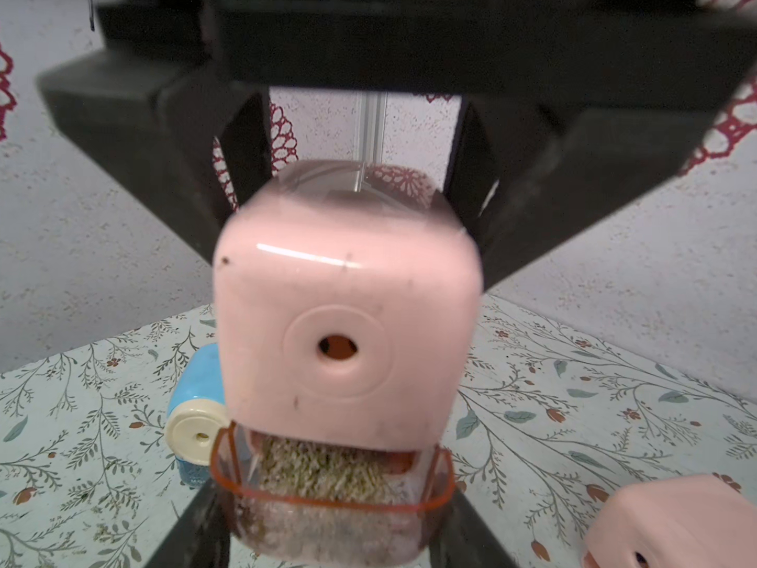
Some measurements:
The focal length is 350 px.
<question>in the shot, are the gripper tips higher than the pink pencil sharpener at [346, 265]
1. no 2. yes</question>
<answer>1.</answer>
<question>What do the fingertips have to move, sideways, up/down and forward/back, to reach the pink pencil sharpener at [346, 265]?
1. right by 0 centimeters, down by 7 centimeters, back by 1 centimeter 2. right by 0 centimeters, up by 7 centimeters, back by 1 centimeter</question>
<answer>2.</answer>
